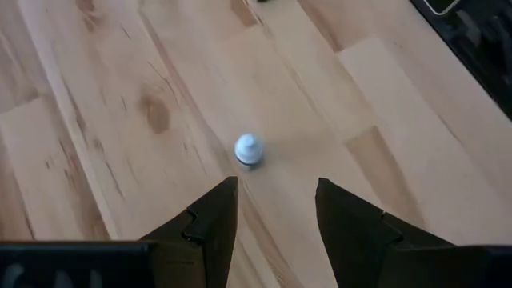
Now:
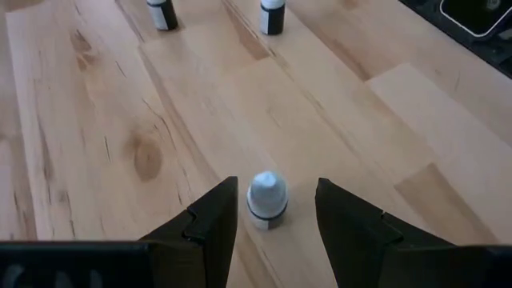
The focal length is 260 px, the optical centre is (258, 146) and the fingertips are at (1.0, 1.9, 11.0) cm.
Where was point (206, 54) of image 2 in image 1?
[200, 20]
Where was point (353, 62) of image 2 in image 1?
[328, 32]
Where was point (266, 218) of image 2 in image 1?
[248, 163]
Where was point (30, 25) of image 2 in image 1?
out of view
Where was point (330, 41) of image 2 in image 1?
[312, 10]
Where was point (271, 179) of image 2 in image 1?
[252, 140]
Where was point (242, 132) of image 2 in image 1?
[232, 94]
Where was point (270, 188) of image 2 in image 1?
[252, 145]
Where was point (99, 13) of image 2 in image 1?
out of view
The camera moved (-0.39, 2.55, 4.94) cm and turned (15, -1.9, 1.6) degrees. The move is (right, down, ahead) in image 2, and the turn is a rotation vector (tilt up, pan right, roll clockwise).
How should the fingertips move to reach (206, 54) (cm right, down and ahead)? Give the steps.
Same point in image 1: (200, 20)
Lens distortion: small
With the camera's turn undone = (200, 20) rotated by (-15, 1.9, -1.6) degrees = (211, 98)
Disparity in y = 98 - 54 = 44 px
Pixels from centre = 98 - 146 = -48 px
Depth = (focal length * move down - pixels from centre * move ahead) / disparity = (260 * 2.55 - (-48) * 4.94) / 44 = (663 - (-237.12)) / 44 = 900.12 / 44 = 20.5 cm
Right of the camera = (x - centre x) * depth / focal length = (206 - 258) * 20.5 / 260 = -4.1 cm
Down from the camera = (y - centre y) * depth / focal length = (54 - 146) * 20.5 / 260 = -7.3 cm
From the fingertips = (right, down, depth) - fingertips = (-4.1, -7.3, 20.5) - (1.0, 1.9, 11.0) = (-5.1, -9.2, 9.5) cm
Between the fingers? no
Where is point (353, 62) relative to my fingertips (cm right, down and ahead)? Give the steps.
Same point in image 1: (328, 32)
Lens distortion: small
With the camera's turn undone = (328, 32) rotated by (-15, 1.9, -1.6) degrees = (330, 104)
Disparity in y = 104 - 62 = 42 px
Pixels from centre = 104 - 146 = -42 px
Depth = (focal length * move down - pixels from centre * move ahead) / disparity = (260 * 2.55 - (-42) * 4.94) / 42 = (663 - (-207.48)) / 42 = 870.48 / 42 = 20.7 cm
Right of the camera = (x - centre x) * depth / focal length = (353 - 258) * 20.7 / 260 = 7.6 cm
Down from the camera = (y - centre y) * depth / focal length = (62 - 146) * 20.7 / 260 = -6.7 cm
From the fingertips = (right, down, depth) - fingertips = (7.6, -6.7, 20.7) - (1.0, 1.9, 11.0) = (6.6, -8.6, 9.7) cm
Between the fingers? no
